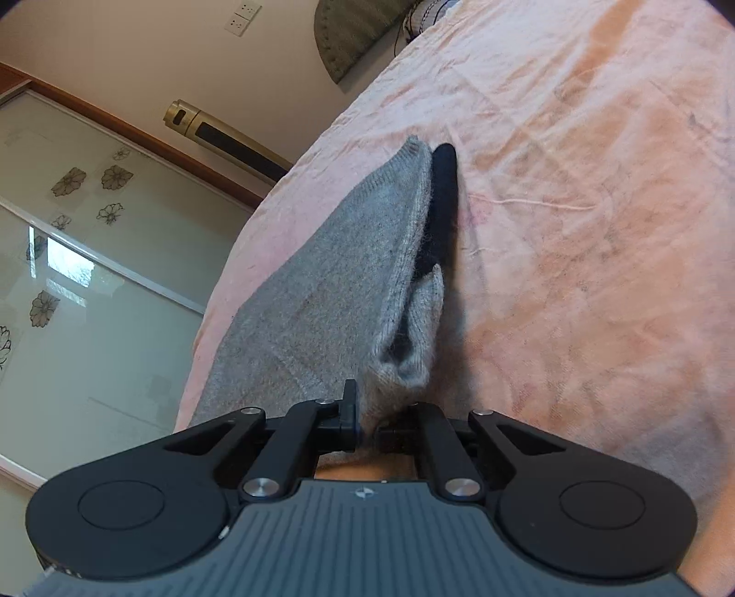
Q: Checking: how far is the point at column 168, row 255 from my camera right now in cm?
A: 118.9 cm
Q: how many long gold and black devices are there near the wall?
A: just one
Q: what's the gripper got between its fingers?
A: a grey knitted garment
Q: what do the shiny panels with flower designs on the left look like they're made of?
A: glass, it seems
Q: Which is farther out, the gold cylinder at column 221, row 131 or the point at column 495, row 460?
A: the gold cylinder at column 221, row 131
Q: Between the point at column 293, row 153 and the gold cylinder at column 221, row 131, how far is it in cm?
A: 39.5 cm
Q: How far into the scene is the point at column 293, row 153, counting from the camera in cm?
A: 148.9 cm
